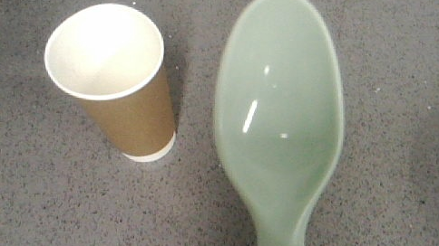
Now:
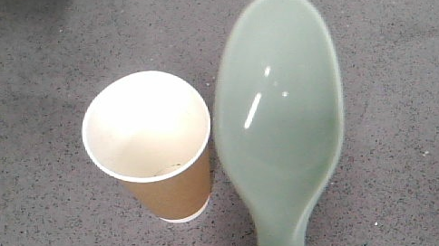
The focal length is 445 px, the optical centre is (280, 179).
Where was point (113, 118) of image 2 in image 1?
[75, 52]
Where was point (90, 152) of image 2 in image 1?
[52, 76]
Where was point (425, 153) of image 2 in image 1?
[377, 89]
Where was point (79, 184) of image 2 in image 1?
[50, 132]
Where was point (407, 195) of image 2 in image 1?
[361, 128]
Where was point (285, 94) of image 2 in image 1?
moved
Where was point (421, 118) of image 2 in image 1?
[373, 58]
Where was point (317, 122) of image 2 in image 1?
moved
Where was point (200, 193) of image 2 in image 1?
[164, 126]
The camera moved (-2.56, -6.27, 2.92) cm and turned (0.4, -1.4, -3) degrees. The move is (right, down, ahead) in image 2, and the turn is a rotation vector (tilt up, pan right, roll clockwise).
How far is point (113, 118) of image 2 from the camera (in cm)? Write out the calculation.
In image 1: (75, 52)
Lens distortion: small
Without the rotation = (75, 52) rotated by (-0.4, 1.4, 3) degrees = (95, 47)
Parallax in y = 47 − 118 = -71 px
Pixels from centre = 47 − 179 = -132 px
Depth = (focal length × move down − pixels from centre × move ahead) / parallax = (445 × (-6.27) − (-132) × 2.92) / (-71) = (-2790.15 − (-385.44)) / (-71) = -2404.71 / (-71) = 33.9 cm
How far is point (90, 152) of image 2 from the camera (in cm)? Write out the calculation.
In image 1: (52, 76)
Lens distortion: small
Without the rotation = (52, 76) rotated by (-0.4, 1.4, 3) degrees = (71, 69)
Parallax in y = 69 − 152 = -83 px
Pixels from centre = 69 − 179 = -110 px
Depth = (focal length × move down − pixels from centre × move ahead) / parallax = (445 × (-6.27) − (-110) × 2.92) / (-83) = (-2790.15 − (-321.2)) / (-83) = -2468.95 / (-83) = 29.7 cm
